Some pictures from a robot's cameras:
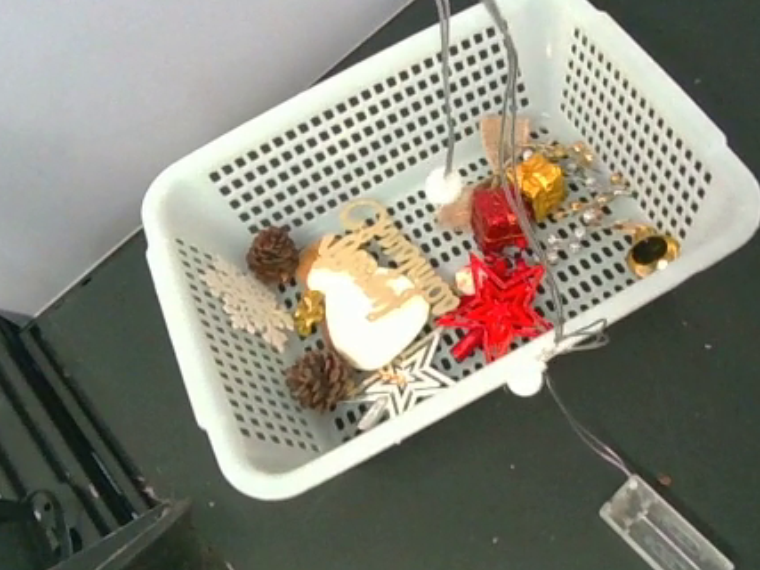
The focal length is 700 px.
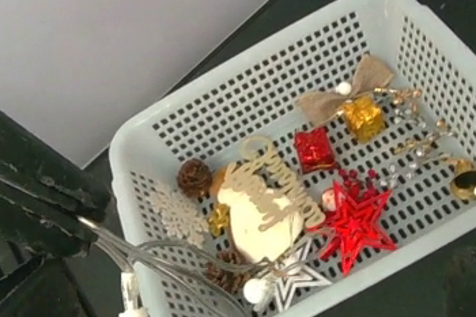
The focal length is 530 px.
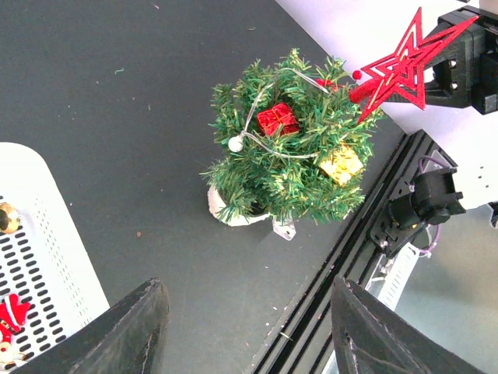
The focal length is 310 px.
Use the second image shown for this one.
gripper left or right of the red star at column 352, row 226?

left

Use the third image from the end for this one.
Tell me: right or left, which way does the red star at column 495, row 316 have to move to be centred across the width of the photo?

left

